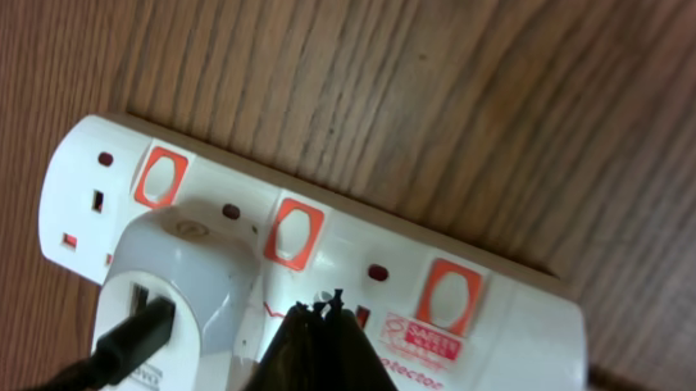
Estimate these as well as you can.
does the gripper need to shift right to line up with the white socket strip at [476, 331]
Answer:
yes
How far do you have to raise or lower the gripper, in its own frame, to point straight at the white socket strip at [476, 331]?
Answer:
2.6 centimeters down
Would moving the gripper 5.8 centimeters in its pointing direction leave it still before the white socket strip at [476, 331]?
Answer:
no
